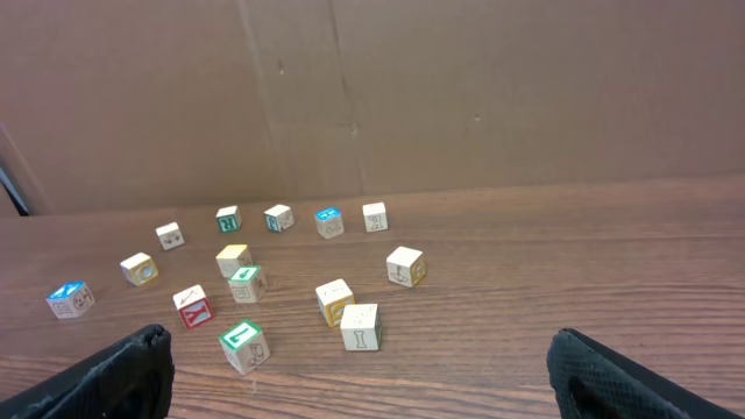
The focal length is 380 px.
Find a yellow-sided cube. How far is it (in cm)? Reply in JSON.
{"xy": [334, 295], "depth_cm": 37.0}
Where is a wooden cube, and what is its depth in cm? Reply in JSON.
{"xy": [245, 345], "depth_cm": 32.8}
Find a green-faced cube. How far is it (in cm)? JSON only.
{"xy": [247, 283], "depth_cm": 41.7}
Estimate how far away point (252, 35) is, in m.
0.584
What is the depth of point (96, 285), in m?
0.518
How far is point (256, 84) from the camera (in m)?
0.618
